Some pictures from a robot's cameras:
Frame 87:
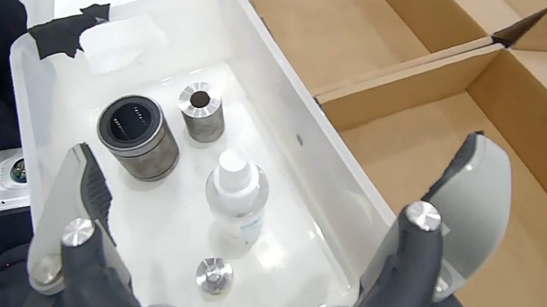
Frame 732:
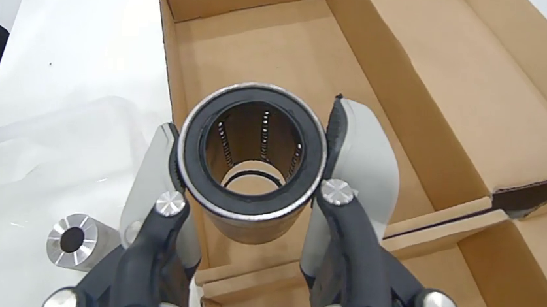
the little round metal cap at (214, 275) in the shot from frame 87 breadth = 2.5 centimeters
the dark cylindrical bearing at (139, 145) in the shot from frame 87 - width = 4.6 centimeters
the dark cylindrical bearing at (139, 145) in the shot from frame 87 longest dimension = 7.8 centimeters
